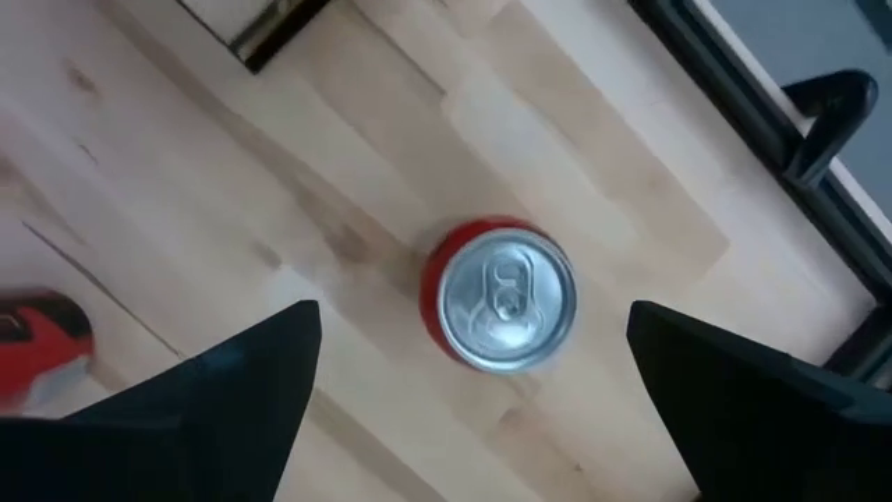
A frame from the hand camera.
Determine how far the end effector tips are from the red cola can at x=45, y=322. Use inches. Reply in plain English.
10.0 inches in a straight line.
